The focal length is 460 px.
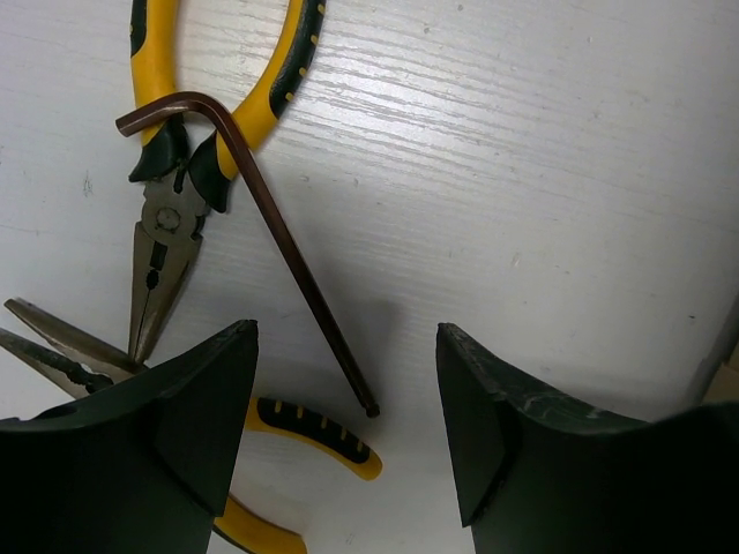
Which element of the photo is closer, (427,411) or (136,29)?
(136,29)

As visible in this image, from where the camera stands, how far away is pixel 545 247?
186mm

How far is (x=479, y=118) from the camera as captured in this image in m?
0.170

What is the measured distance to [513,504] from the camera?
0.075 meters

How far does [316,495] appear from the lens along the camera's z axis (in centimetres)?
20.6

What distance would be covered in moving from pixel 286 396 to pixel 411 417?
0.182 feet

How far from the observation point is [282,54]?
0.148 meters

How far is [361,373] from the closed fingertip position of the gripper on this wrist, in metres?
0.048

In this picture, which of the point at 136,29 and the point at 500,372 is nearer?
the point at 500,372

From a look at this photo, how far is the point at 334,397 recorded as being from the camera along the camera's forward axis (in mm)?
194

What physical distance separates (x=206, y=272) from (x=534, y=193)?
132mm

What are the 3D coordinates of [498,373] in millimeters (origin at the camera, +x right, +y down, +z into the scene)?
(30, 20, 98)

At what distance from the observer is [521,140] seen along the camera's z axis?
0.174 metres

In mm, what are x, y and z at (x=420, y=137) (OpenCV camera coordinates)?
(23, -54, 170)

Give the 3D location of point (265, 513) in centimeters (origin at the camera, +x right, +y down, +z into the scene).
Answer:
(-4.4, 10.6, 20.6)

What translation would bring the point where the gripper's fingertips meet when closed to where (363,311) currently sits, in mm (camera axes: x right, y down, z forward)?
(6, -5, 36)

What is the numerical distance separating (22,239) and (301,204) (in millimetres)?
104

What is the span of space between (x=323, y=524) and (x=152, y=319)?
0.123 metres

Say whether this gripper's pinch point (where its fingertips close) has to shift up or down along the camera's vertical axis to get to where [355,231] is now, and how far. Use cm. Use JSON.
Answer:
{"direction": "up", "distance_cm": 3.6}

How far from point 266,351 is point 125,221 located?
7.3 cm

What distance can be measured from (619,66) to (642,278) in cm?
8.7

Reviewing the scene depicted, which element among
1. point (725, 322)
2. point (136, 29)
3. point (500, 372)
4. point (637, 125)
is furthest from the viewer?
point (725, 322)

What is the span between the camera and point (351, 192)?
0.566 feet

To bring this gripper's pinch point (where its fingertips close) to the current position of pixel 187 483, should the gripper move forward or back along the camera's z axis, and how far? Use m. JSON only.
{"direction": "back", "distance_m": 0.056}

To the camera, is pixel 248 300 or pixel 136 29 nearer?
pixel 136 29

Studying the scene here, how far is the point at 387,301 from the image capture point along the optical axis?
185mm

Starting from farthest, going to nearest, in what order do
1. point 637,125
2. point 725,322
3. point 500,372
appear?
point 725,322 → point 637,125 → point 500,372
